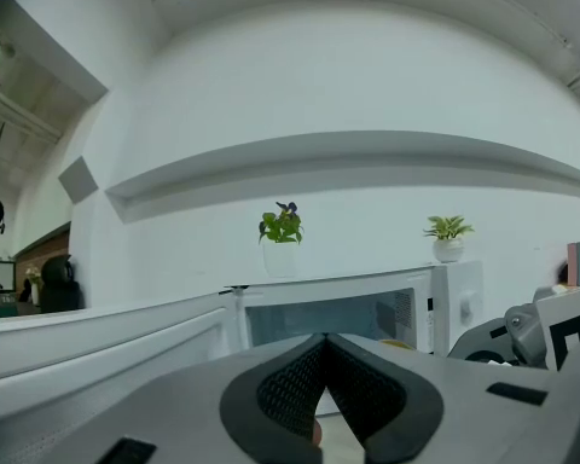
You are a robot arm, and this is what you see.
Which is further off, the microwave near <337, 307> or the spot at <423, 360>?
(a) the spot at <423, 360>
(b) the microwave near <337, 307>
b

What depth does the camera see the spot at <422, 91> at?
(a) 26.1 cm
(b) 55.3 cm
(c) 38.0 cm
b

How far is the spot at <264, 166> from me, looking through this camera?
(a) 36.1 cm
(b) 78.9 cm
b

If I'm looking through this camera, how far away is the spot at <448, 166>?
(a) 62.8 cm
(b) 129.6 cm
a

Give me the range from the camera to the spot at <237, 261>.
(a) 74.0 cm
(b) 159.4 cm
a

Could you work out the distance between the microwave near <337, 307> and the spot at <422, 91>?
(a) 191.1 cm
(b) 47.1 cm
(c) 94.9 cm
c

